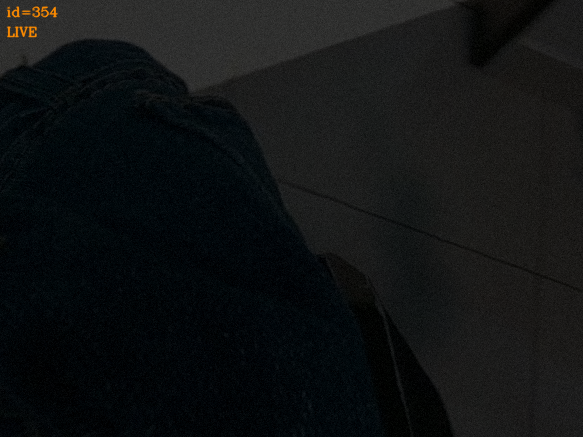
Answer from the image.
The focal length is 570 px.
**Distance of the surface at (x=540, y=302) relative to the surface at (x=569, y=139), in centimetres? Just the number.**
32.4

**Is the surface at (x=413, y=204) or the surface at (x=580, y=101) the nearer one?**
surface at (x=413, y=204)

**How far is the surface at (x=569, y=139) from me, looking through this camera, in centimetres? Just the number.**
105.7

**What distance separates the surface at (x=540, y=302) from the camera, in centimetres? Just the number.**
92.8

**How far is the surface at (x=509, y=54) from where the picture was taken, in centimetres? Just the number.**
100.4

